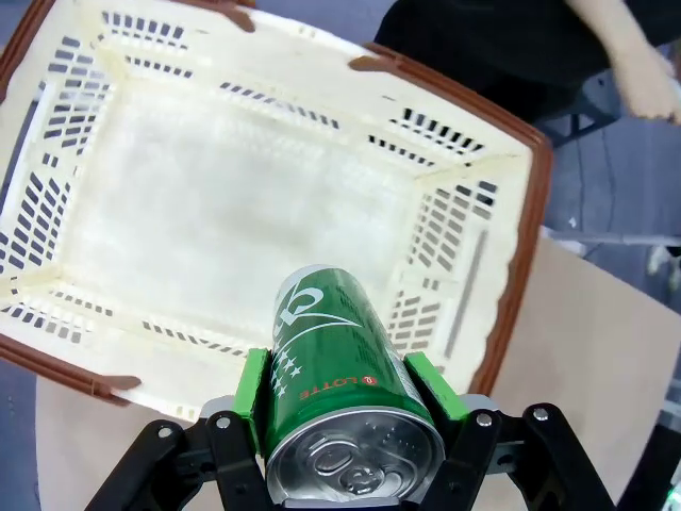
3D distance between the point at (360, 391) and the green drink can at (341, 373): 10 millimeters
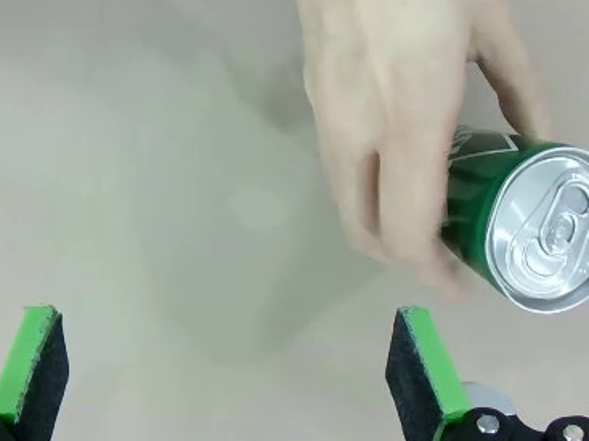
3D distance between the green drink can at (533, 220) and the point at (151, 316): 209 millimeters
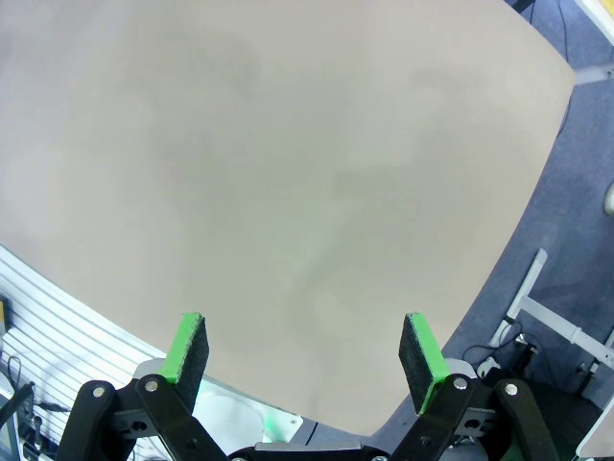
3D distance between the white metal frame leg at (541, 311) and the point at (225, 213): 1268 millimeters
